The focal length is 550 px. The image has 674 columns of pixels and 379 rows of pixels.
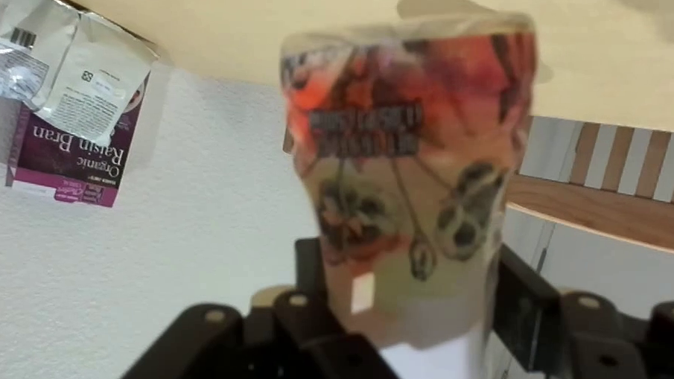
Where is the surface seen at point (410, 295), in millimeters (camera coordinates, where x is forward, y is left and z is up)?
(132, -18, -26)

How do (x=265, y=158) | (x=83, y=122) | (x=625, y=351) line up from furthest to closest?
1. (x=265, y=158)
2. (x=83, y=122)
3. (x=625, y=351)

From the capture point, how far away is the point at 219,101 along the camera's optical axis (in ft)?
4.104

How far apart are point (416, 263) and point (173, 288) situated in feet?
4.147

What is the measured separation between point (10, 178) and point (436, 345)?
39.29 inches

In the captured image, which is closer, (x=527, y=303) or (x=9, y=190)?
(x=527, y=303)

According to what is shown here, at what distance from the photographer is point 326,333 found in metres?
0.110

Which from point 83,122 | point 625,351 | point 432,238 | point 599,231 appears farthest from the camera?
point 83,122

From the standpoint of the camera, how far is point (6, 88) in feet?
2.728

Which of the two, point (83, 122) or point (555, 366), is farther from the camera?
point (83, 122)

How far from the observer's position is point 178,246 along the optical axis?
1.279 metres

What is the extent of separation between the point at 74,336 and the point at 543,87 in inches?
41.22

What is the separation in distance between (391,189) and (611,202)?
0.808 m

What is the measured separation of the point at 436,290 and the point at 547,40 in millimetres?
411

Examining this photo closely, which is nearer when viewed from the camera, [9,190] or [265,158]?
[9,190]

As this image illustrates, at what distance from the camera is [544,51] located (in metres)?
0.506

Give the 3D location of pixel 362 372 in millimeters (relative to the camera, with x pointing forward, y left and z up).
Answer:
(91, -4, -31)

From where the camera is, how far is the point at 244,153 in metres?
1.351

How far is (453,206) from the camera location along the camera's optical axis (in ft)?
0.411

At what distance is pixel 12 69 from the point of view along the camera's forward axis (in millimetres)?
818

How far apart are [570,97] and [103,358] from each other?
3.624ft

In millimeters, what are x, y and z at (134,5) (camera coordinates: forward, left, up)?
(768, 285, 259)

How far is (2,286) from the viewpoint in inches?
39.60
